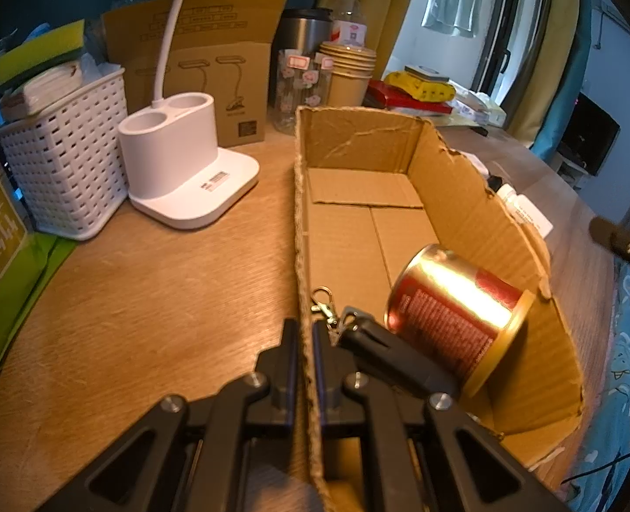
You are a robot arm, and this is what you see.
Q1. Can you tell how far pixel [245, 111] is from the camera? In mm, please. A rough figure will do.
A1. 251

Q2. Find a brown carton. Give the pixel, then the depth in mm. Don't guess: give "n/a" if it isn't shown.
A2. [212, 70], 198 millimetres

